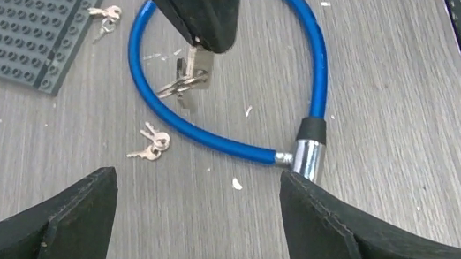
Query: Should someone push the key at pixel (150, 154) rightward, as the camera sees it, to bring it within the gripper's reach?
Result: yes
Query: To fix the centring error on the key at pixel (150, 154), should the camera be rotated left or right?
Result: left
